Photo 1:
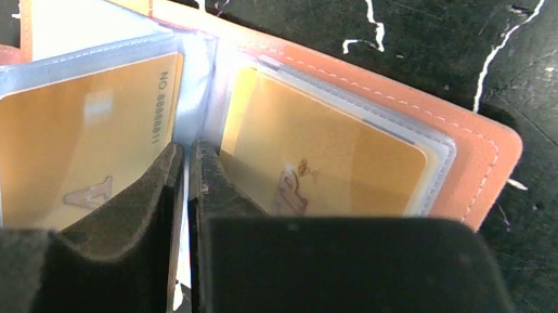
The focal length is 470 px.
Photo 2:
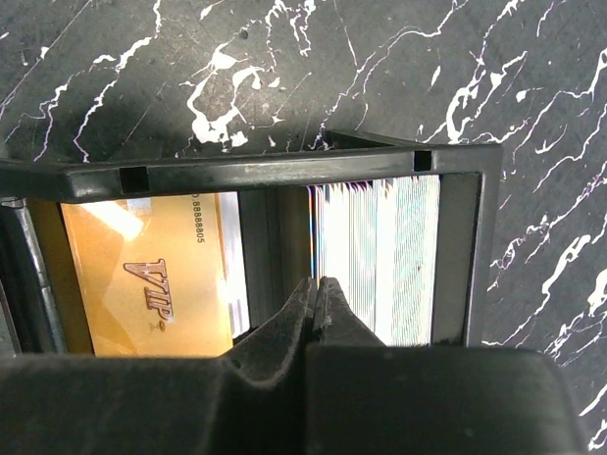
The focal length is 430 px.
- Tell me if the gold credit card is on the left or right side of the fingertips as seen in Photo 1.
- Left.
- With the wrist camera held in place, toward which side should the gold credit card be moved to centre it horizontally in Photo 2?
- Right.
